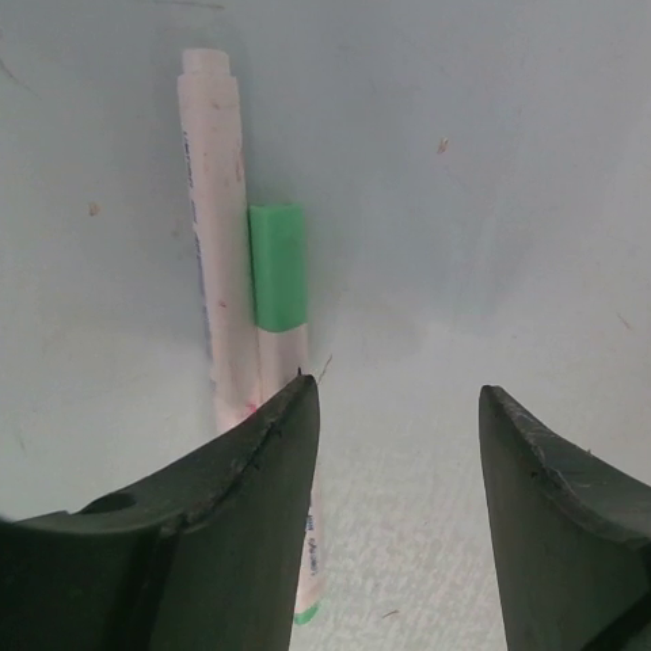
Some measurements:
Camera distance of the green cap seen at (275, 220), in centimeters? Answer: ~13.8 centimeters
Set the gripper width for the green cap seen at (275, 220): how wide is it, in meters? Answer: ~0.013 meters
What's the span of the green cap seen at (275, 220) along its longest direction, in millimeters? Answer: ~31 millimeters
